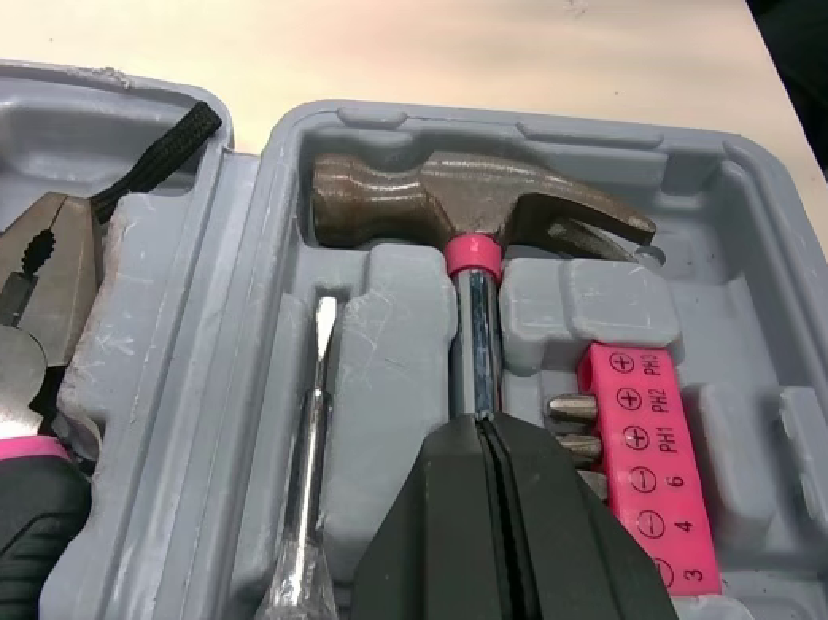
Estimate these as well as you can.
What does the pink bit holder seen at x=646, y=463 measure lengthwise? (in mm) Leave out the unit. 42
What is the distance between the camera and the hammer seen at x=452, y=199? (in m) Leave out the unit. 0.126
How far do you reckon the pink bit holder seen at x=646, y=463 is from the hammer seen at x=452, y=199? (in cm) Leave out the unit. 6.4
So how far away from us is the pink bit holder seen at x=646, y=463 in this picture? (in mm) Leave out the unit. 98
